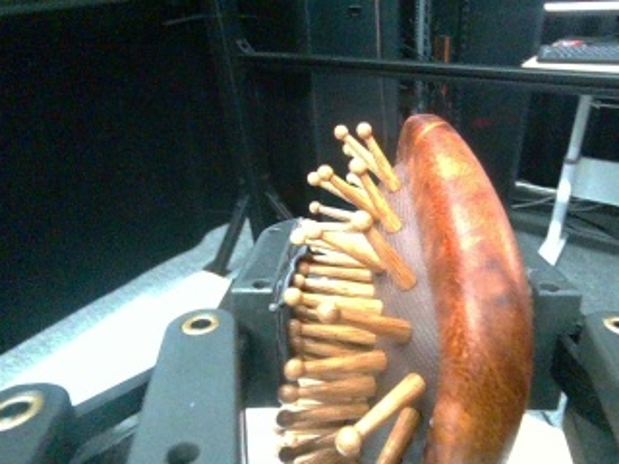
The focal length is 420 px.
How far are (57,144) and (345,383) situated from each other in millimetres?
1222

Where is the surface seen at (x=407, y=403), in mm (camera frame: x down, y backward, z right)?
(33, -80, 19)

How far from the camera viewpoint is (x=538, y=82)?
31.59 inches

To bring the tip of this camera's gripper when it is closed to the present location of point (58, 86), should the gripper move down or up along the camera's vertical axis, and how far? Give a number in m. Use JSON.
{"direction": "up", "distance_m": 0.360}

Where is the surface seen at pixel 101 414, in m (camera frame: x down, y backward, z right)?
(0.029, -0.069, -0.033)

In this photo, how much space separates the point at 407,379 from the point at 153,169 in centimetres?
137.1

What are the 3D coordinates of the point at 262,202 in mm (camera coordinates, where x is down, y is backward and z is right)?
(-112, -1587, -173)

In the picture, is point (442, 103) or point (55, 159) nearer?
point (55, 159)

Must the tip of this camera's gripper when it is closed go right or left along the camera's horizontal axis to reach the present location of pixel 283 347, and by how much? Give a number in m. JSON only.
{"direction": "left", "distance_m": 0.023}

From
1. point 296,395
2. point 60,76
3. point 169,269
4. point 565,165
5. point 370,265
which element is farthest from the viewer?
point 169,269

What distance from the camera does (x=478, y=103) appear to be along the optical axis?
1.652m

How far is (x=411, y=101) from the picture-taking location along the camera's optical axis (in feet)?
5.909

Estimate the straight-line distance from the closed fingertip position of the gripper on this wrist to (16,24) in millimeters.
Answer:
1156

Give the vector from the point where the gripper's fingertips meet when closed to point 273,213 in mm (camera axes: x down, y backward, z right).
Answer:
(-76, -1512, -151)

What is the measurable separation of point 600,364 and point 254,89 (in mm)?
1441

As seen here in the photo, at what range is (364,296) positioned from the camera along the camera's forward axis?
0.353ft

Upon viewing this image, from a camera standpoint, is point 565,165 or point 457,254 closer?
point 457,254

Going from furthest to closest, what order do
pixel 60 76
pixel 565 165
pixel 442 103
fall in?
pixel 442 103 → pixel 565 165 → pixel 60 76

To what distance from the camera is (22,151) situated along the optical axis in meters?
1.048

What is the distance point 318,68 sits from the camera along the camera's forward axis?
3.637ft

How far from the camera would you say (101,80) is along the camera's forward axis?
113.2 cm

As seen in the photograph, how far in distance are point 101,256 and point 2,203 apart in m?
0.300

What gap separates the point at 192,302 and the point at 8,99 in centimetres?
75.0

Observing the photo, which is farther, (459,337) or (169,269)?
(169,269)

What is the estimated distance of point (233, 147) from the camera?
1.494 meters

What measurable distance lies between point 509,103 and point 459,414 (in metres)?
1.613

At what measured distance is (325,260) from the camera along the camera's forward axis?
4.70 inches
